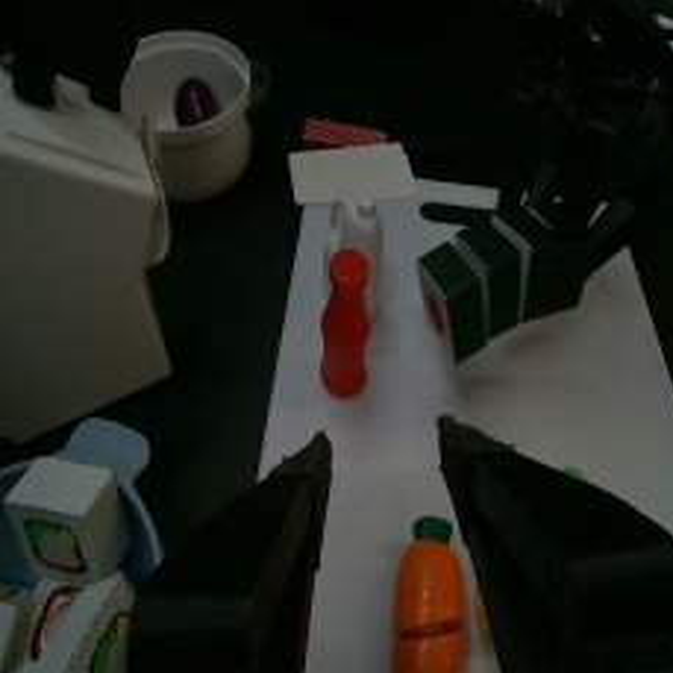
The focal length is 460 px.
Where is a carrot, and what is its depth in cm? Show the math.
Location: (430, 592)
Opposite edges: (395, 631), (462, 631)
Apparent size = 462 - 395 = 67 px
Real size ≈ 3.2 cm
Distance from the camera = focal length · real size / apparent size = 460 · 3.2 / 67 = 22.0 cm
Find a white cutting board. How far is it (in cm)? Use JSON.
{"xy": [589, 389], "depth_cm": 32.8}
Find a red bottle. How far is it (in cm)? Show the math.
Location: (345, 327)
Opposite edges: (321, 324), (368, 324)
Apparent size = 368 - 321 = 47 px
Real size ≈ 2.8 cm
Distance from the camera = focal length · real size / apparent size = 460 · 2.8 / 47 = 27.4 cm
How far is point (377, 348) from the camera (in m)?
0.33
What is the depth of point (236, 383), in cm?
31.3
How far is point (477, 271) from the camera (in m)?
0.26
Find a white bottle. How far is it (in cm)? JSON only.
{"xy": [354, 221], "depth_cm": 30.2}
